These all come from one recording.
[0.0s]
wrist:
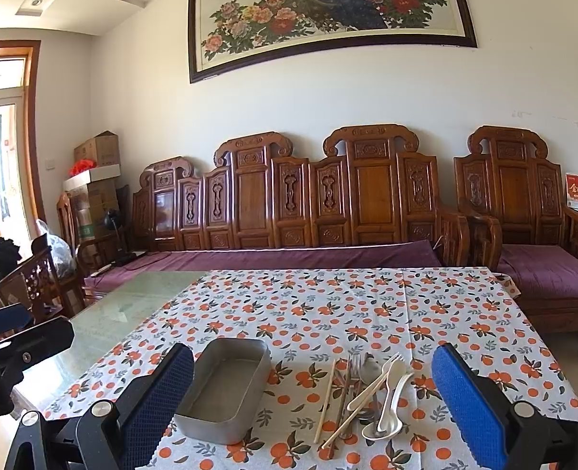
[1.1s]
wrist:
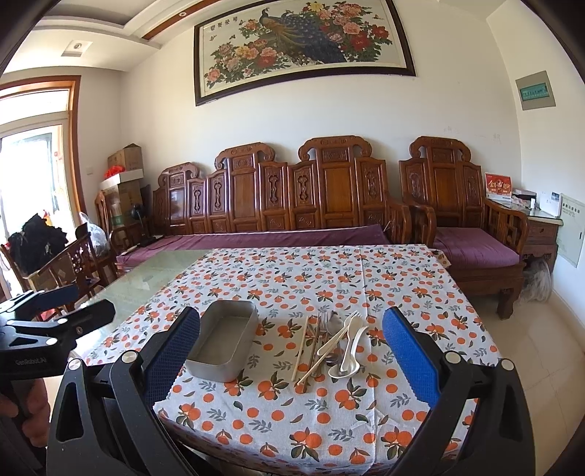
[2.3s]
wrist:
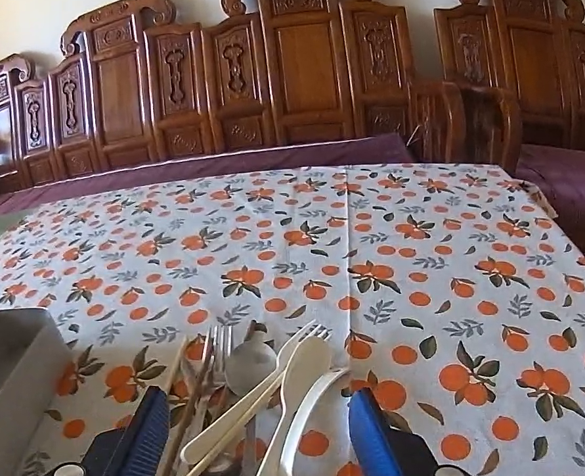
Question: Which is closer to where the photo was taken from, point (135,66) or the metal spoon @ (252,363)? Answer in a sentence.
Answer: Pretty sure it's the metal spoon @ (252,363).

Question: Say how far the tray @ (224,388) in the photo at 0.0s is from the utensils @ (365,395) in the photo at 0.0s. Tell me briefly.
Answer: Best guess: 0.25 metres.

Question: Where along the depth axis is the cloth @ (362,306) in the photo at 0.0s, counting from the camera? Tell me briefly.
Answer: Close to 0.69 metres.

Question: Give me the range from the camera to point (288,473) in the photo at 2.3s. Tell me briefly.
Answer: Somewhere near 0.21 metres.

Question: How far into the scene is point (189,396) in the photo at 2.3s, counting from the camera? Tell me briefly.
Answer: Somewhere near 0.29 metres.

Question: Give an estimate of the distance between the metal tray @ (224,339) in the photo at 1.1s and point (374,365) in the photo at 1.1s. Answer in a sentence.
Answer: It comes to 0.33 metres.

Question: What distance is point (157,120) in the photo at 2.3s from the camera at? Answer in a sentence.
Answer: Its depth is about 1.40 metres.

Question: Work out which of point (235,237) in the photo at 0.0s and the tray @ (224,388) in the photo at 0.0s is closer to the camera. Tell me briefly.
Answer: Should be the tray @ (224,388) in the photo at 0.0s.

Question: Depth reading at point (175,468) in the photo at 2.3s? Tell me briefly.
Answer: Roughly 0.23 metres.

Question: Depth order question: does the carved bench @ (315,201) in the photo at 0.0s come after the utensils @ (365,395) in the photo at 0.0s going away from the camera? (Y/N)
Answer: Y

